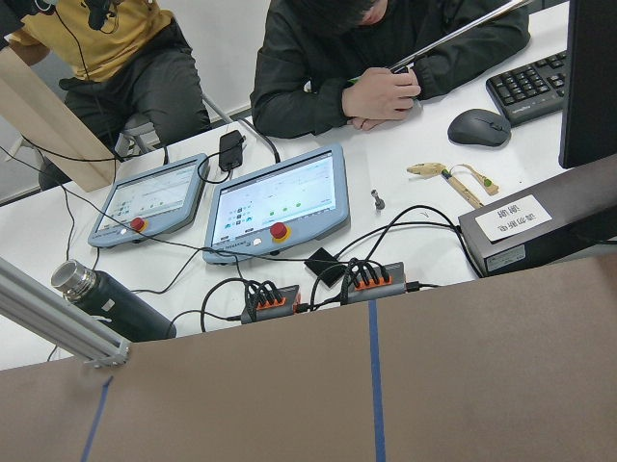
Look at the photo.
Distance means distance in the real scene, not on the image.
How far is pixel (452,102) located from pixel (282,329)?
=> As the crow flies, pixel (452,102) to pixel (282,329) is 0.578 meters.
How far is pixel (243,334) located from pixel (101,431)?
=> As the crow flies, pixel (243,334) to pixel (101,431) is 0.229 meters.
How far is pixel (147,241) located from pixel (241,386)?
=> As the crow flies, pixel (147,241) to pixel (241,386) is 0.564 meters.
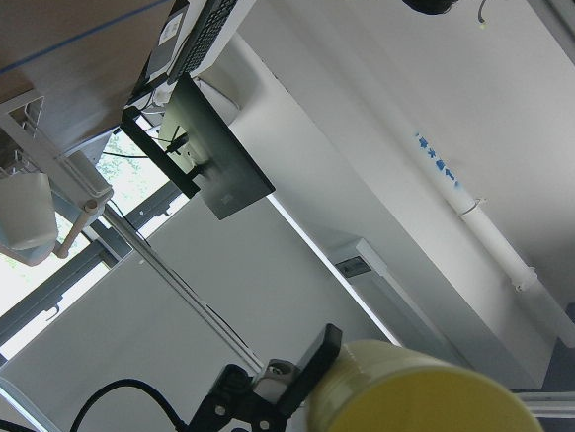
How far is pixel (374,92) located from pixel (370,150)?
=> As the crow flies, pixel (374,92) to pixel (370,150) is 0.309 meters.
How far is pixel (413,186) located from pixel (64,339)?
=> As the crow flies, pixel (413,186) to pixel (64,339) is 1.966 meters.
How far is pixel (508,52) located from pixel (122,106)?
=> As the crow flies, pixel (508,52) to pixel (122,106) is 2.078 meters.
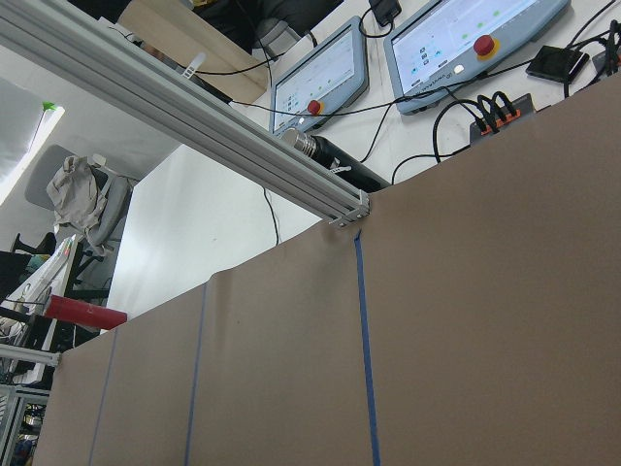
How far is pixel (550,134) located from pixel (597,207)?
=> As the crow flies, pixel (550,134) to pixel (597,207) is 0.104 meters.
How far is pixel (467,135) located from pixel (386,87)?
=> As the crow flies, pixel (467,135) to pixel (386,87) is 0.246 meters.
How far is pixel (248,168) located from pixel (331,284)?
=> As the crow flies, pixel (248,168) to pixel (331,284) is 0.216 meters.
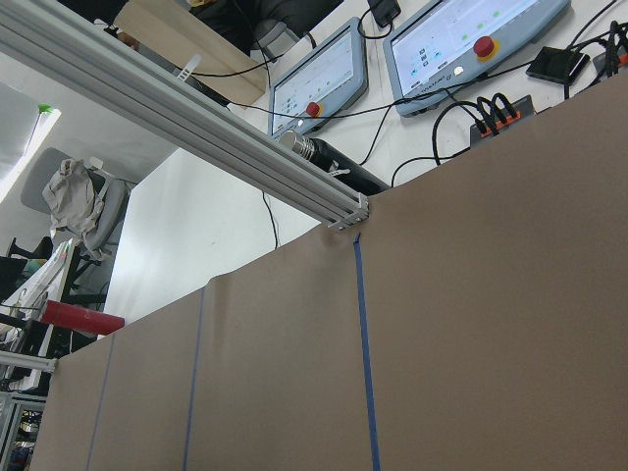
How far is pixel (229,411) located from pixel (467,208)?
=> As the crow flies, pixel (229,411) to pixel (467,208) is 0.483 meters.
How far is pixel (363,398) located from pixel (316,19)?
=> As the crow flies, pixel (363,398) to pixel (316,19) is 1.027 meters.
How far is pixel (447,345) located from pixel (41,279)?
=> As the crow flies, pixel (447,345) to pixel (41,279) is 2.232 meters.
